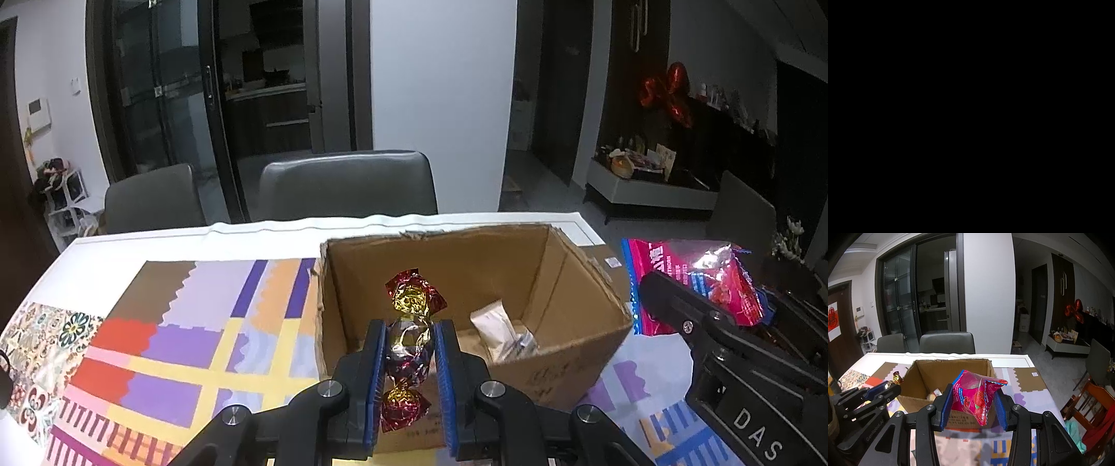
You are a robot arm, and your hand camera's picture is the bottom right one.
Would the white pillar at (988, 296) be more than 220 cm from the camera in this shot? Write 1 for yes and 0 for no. 0
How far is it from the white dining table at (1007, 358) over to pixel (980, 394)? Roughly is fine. About 55 cm.
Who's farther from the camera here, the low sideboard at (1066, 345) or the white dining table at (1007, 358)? The low sideboard.
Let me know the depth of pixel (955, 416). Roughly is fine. About 22 cm.
